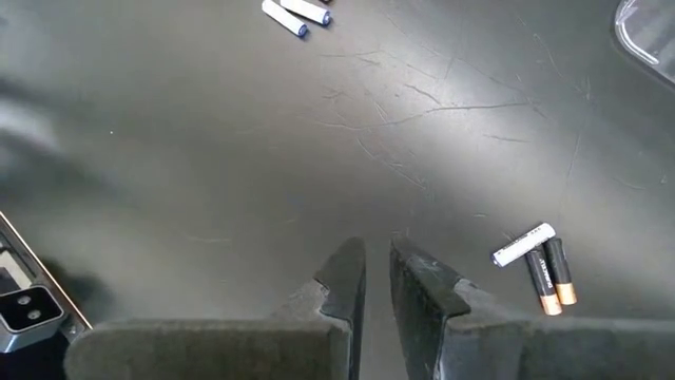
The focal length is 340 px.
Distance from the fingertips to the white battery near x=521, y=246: 17 centimeters.
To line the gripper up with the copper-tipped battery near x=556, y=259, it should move 14 centimeters right and 7 centimeters down.
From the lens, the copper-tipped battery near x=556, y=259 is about 23 centimeters away.
